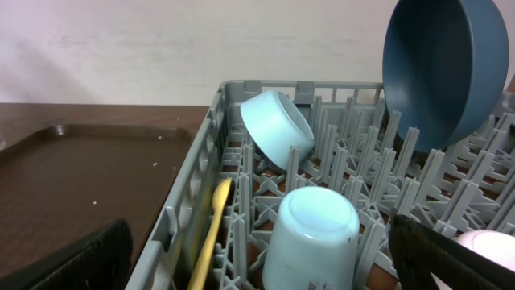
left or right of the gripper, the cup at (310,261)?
Right.
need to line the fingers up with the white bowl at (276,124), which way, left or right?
Right.
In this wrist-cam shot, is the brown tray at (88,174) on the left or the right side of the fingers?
Left.
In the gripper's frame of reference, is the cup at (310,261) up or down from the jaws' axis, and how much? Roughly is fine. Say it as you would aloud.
Down: seven centimetres.
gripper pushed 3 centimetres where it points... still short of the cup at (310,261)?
Yes.
